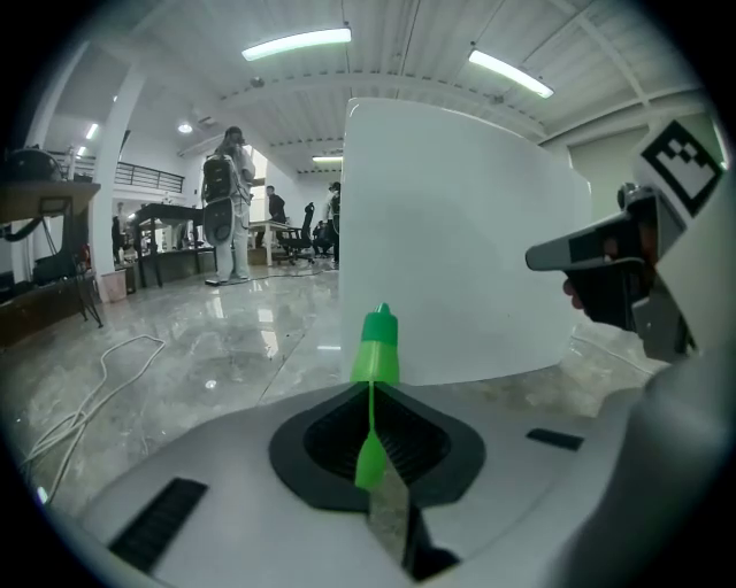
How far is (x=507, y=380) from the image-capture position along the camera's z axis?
12.99 inches

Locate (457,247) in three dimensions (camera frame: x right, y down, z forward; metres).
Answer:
(0.158, -0.086, 0.289)

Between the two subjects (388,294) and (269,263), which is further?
(269,263)

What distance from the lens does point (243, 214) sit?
1.383 metres

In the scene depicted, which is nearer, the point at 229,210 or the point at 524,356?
the point at 524,356

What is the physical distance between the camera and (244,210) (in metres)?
1.393

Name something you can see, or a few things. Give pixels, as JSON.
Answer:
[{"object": "bottle", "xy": [377, 342]}]

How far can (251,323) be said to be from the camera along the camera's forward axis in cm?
62.5

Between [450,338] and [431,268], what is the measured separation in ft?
0.503

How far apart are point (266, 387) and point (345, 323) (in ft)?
0.772

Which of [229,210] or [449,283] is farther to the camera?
[229,210]

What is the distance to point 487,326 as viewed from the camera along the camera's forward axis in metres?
0.331

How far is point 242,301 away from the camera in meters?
0.891

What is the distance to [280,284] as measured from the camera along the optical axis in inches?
54.34

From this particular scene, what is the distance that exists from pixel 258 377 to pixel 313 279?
4.406ft

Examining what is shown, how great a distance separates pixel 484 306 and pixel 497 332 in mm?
80

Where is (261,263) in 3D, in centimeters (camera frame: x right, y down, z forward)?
(-209.0, -60.5, 301.7)

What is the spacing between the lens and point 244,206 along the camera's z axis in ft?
4.513
